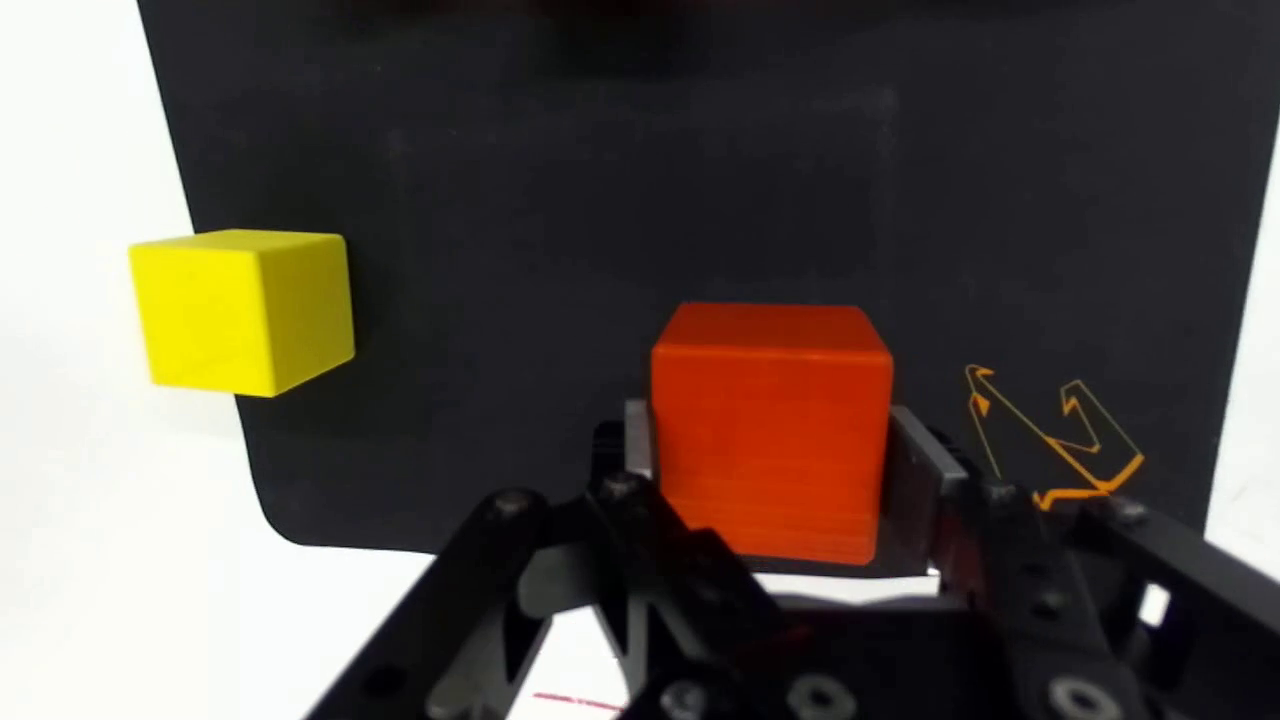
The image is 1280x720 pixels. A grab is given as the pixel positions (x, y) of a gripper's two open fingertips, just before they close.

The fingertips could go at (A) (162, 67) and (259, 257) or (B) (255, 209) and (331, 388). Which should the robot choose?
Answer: B

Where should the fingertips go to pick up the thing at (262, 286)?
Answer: [[252, 183], [290, 409]]

